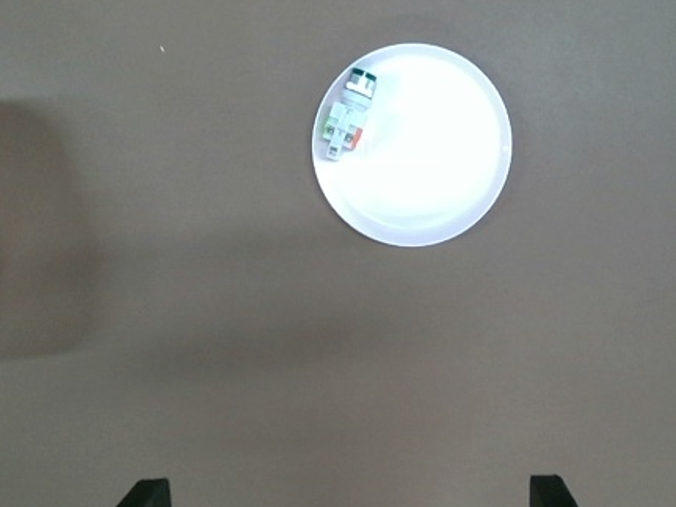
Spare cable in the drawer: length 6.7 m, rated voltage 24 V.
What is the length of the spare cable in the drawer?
The spare cable is 6.7 m long.
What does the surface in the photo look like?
It is a plain, flat, grey-brown surface.
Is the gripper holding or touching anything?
No, the gripper's fingers are apart and nothing is visible between them.
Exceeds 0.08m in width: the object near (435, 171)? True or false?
true
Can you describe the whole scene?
A round white plate sits on a plain grey-brown surface, with a small pale plastic part that has green and red-orange bits resting near its left edge. Two dark gripper tips show at the bottom of the view, and a soft shadow falls across the left side.
